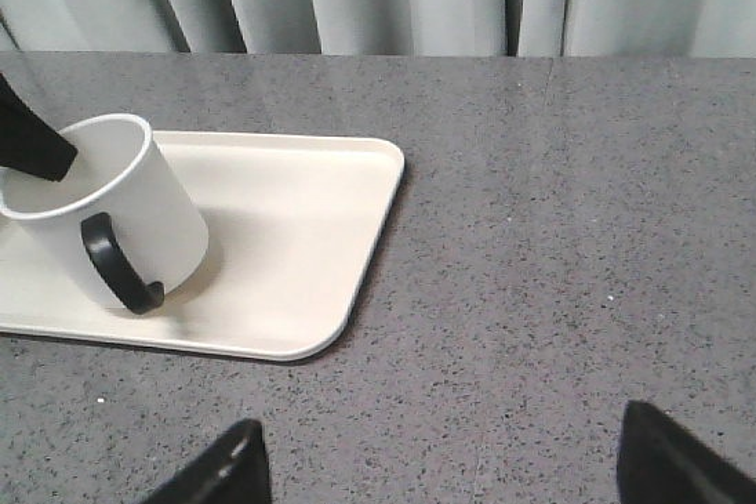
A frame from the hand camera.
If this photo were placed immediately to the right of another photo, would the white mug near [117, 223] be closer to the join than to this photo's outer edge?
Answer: yes
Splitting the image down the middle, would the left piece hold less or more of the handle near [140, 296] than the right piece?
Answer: more
